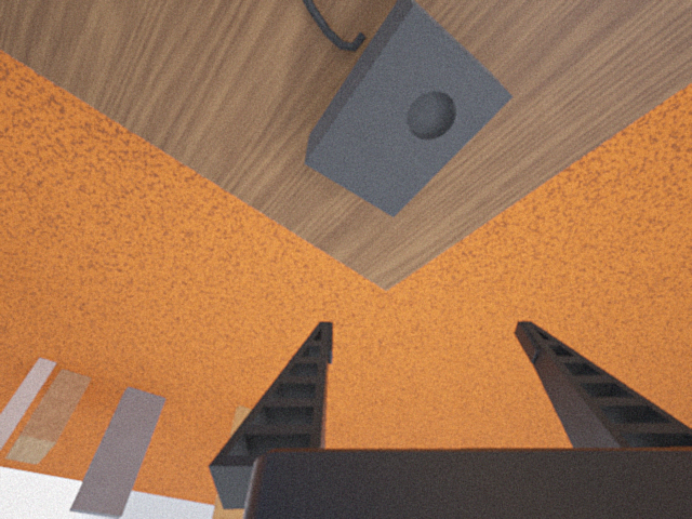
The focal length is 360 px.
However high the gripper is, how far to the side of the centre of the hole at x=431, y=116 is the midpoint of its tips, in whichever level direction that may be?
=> 3.3 centimeters.
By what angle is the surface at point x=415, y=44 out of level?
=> 0°.
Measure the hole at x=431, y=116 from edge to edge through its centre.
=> 3.7 centimeters.
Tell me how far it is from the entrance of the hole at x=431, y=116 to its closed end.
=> 1.1 centimeters.
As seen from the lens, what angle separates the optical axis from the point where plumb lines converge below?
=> 44°.
